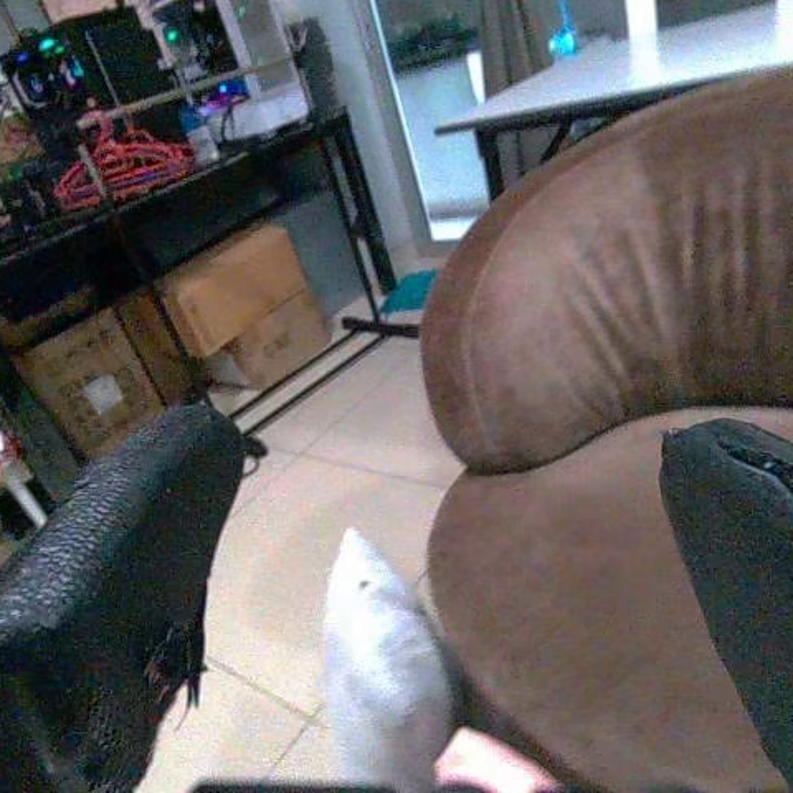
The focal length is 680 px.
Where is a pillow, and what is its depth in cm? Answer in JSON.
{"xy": [389, 693], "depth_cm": 62.8}
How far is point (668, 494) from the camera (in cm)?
11.3
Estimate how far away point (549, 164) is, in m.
0.885
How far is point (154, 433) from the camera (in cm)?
9.4
